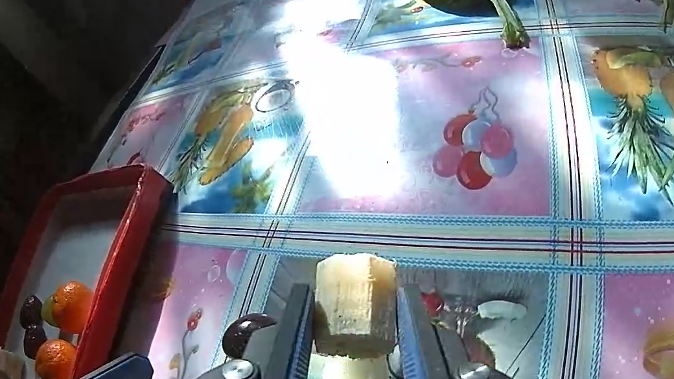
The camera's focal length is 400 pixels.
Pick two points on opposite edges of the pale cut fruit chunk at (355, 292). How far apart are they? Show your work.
Actual size ≈ 3.4 cm
Opposite edges: (355, 254), (355, 357)
Apparent size = 357 - 254 = 103 px
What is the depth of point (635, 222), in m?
0.130
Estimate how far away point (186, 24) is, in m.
0.462
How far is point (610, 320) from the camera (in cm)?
11.6
